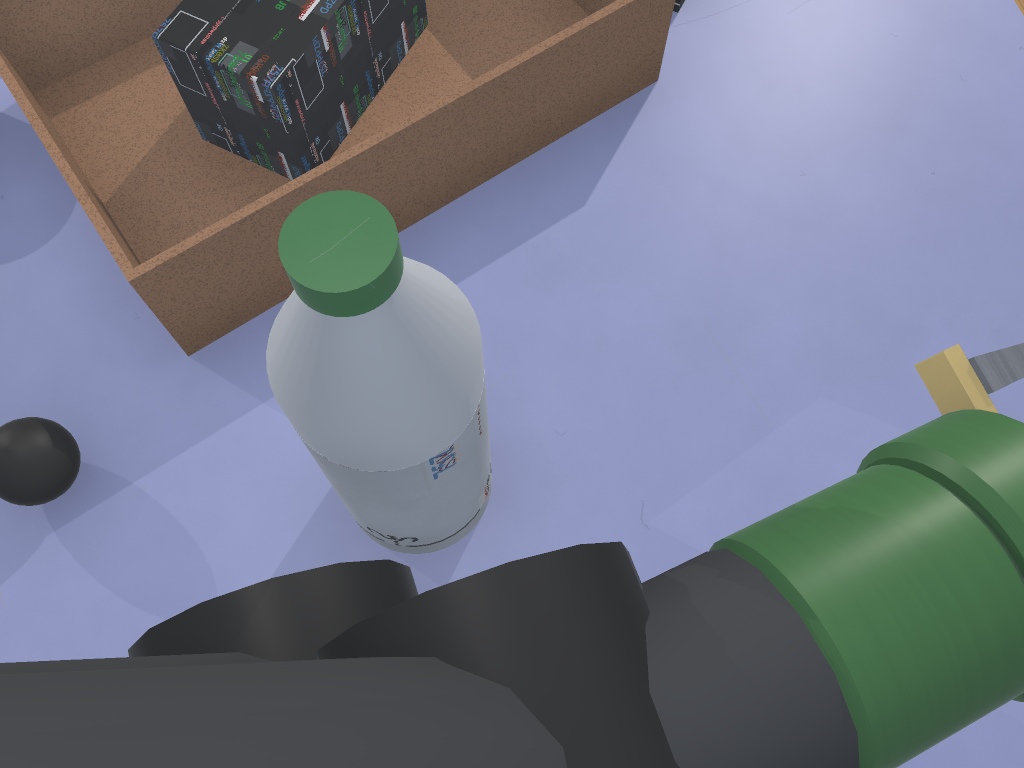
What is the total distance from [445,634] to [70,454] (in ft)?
0.898

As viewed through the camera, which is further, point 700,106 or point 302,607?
point 700,106

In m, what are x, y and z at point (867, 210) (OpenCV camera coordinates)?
(0.190, -0.093, 0.475)

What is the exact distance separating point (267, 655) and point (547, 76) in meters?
0.314

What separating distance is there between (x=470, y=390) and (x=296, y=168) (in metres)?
0.241

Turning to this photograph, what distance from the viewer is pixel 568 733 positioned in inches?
7.31

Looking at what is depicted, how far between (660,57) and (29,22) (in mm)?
337

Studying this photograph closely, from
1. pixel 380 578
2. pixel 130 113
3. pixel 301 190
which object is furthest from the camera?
pixel 130 113

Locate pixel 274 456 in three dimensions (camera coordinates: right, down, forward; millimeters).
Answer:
(-113, 34, 422)

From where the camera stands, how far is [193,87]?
1.452 feet

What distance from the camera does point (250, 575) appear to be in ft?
1.312

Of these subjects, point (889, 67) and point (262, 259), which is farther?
point (889, 67)

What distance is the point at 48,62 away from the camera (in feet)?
1.617

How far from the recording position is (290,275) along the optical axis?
0.219 meters

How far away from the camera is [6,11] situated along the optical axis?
1.498ft

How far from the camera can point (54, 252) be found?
46.5 centimetres

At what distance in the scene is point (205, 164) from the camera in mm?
483
